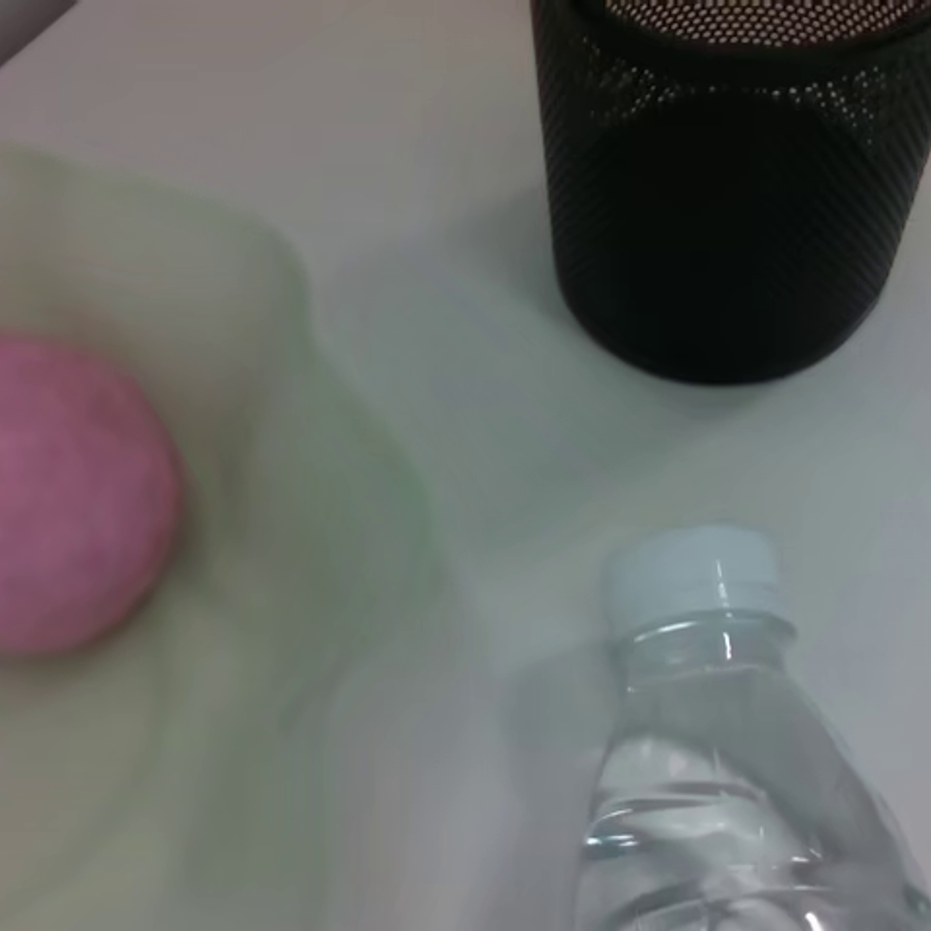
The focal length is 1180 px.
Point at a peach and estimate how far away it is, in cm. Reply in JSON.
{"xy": [14, 495], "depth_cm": 22.2}
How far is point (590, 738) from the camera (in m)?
0.243
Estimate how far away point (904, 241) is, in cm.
28.5
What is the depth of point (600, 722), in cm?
24.4
